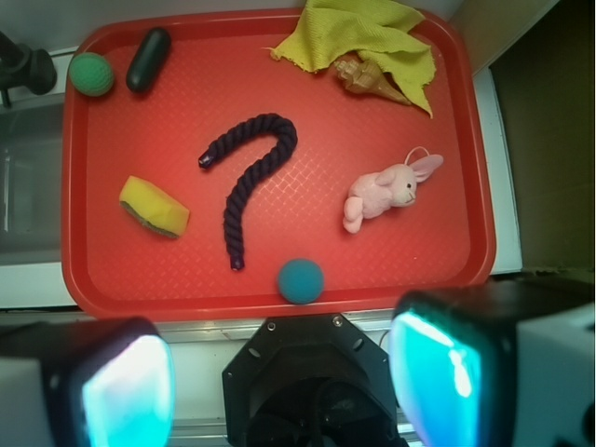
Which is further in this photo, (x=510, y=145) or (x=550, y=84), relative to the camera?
(x=510, y=145)

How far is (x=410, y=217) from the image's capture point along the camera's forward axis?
296 mm

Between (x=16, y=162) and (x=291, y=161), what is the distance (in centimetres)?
28.6

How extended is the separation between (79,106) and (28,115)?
0.212 feet

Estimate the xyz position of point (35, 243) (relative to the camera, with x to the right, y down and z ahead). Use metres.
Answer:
(-0.247, 0.016, 0.290)

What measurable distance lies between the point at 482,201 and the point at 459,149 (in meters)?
0.06

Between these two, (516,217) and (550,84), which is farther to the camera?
(516,217)

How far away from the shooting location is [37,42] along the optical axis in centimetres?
29.6

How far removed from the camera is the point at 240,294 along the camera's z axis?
288 mm

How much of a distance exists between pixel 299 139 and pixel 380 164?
83 mm

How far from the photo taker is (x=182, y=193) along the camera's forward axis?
294mm

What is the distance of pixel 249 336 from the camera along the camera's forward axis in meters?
0.28

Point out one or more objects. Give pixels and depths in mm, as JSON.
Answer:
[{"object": "tray", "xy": [103, 270], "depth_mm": 287}, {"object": "pink bunny", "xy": [386, 191], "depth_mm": 260}, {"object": "yellow cloth", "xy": [368, 32], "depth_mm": 289}, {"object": "green ball", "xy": [89, 74], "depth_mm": 278}, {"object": "yellow sponge", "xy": [154, 208], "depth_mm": 262}, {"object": "seashell", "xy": [368, 78], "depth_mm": 282}]

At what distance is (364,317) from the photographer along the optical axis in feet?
0.94

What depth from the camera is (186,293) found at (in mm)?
287

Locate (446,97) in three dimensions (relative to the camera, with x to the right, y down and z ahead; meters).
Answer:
(0.169, -0.135, 0.306)

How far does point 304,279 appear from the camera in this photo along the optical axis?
0.27 meters
